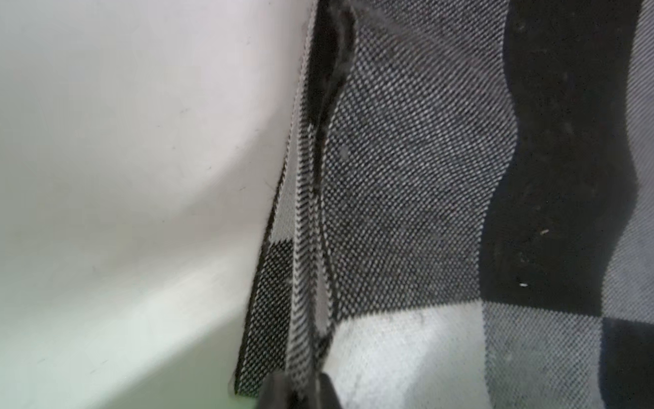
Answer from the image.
Find the distance between the spot at (340, 367) and the camera.
=> 13.0 centimeters
Depth estimate for the spot at (120, 300), please.
=> 12.6 centimeters
How far back from the lens is the spot at (134, 398)?
=> 13.1 centimeters
What's the z-distance of the spot at (82, 226) from the camera?
=> 12.0 centimeters
Which is farther out, the spot at (616, 199) or the spot at (189, 0)?
=> the spot at (616, 199)
Estimate how far the spot at (395, 112) lies from the spot at (189, 0) in the physical scene.
=> 8.9 centimeters
